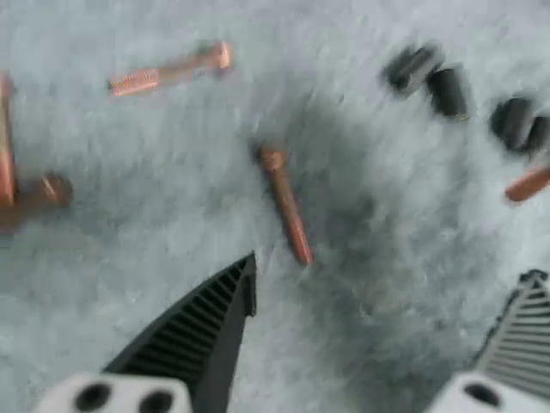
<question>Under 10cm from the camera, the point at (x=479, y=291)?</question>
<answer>No.</answer>
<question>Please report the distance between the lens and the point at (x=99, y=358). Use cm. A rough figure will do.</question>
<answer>Estimated at 21cm.</answer>
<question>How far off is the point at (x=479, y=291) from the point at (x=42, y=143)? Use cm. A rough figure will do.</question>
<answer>My estimate is 27cm.</answer>
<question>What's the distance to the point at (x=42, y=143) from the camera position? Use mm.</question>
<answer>The point at (x=42, y=143) sits about 218mm away.</answer>
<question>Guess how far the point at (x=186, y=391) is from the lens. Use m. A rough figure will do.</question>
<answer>Somewhere near 0.07m.</answer>
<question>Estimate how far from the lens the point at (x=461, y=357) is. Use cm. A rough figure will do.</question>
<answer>24cm.</answer>
